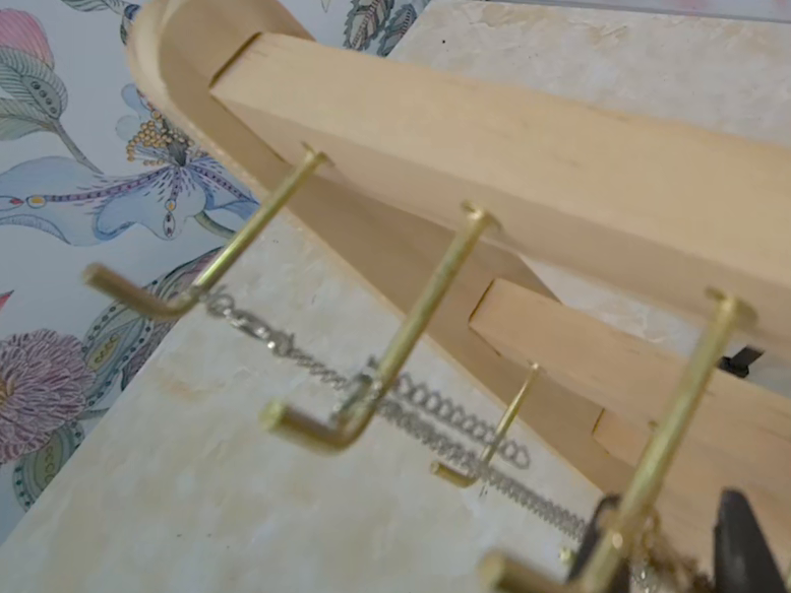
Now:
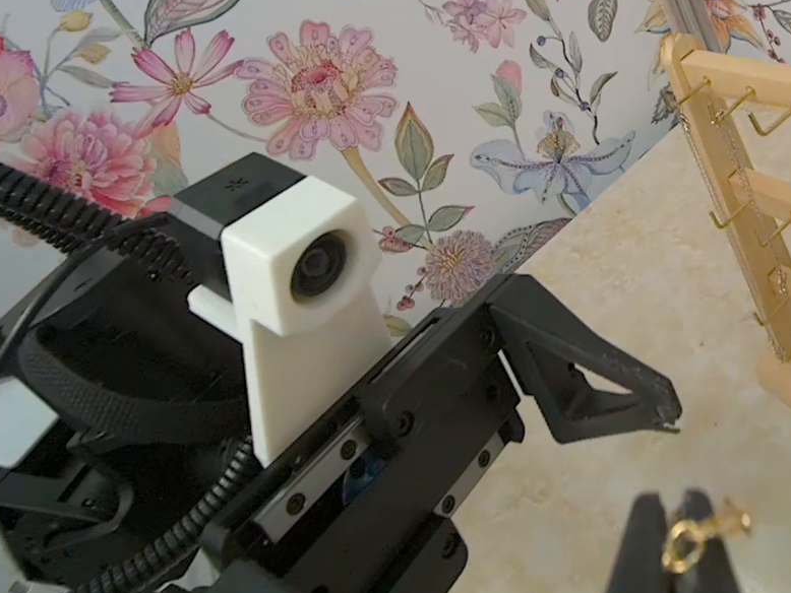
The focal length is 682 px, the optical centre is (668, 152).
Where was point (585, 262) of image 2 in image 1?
[257, 343]
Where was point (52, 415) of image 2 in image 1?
moved
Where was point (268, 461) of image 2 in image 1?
moved
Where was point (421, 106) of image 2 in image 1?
out of view
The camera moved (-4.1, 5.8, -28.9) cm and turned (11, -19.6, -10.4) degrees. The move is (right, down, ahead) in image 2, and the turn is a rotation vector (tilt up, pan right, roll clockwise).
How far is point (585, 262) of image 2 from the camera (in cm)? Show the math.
Match in image 1: (257, 343)
Lens distortion: small, but non-square pixels can throw off triangulation
Depth by eye ≈ 79.9 cm
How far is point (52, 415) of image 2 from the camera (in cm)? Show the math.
Match in image 1: it moved, so can't triangulate
Depth by eye ≈ 20.9 cm
